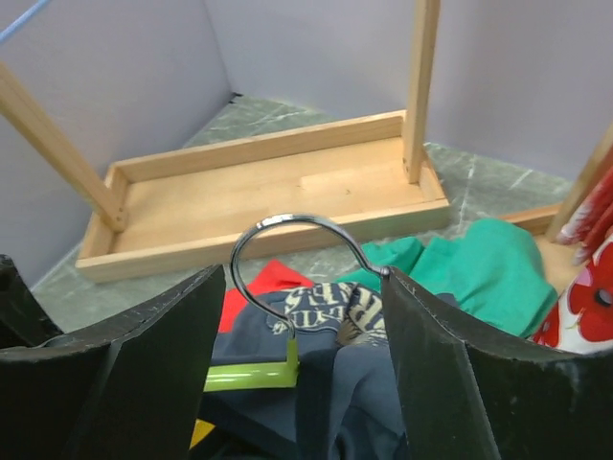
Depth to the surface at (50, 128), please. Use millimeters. ~518 millimeters
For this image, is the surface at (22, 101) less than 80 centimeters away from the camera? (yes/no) yes
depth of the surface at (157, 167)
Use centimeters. ~71.4 centimeters
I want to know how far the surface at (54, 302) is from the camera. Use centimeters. ~59.8 centimeters
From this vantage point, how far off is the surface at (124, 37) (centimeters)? ~64.9 centimeters
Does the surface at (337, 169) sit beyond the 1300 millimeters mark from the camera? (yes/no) no
